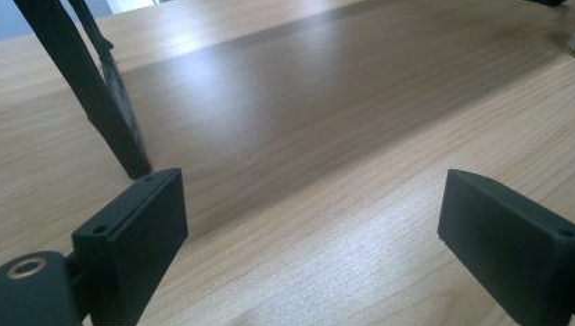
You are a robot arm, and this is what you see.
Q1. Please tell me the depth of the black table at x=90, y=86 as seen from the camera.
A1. 141 mm

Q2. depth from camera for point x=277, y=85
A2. 255 mm

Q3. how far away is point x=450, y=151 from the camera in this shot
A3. 185 mm

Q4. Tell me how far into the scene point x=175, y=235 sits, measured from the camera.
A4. 88 mm

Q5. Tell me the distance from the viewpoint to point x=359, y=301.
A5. 128 mm

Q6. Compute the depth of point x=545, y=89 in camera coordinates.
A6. 223 mm

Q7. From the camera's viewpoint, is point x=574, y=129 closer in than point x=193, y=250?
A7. no

